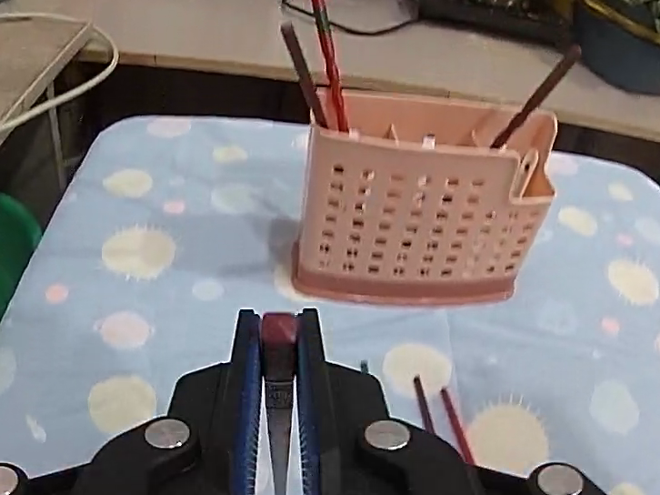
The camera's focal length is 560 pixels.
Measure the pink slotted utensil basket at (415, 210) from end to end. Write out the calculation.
Real span ≈ 16.1 cm
Endpoints: (416, 304), (435, 98)
Span in pixels = √((435 - 416)² + (304 - 98)²) = 207 px
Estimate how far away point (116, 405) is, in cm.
33.6
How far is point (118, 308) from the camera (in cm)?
40.0
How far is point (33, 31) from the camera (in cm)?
62.4
